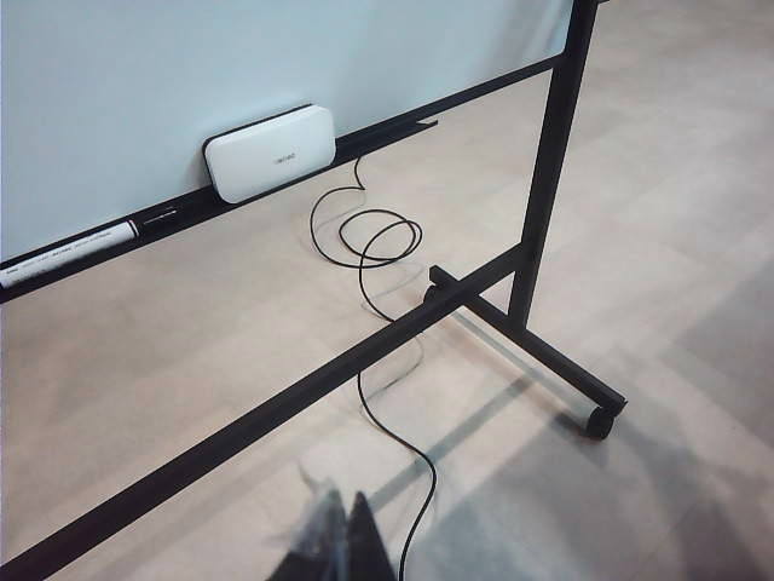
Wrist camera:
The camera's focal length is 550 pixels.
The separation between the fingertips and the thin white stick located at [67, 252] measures 44.5 centimetres.
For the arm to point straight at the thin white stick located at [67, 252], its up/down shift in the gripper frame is 11.0 centimetres down.
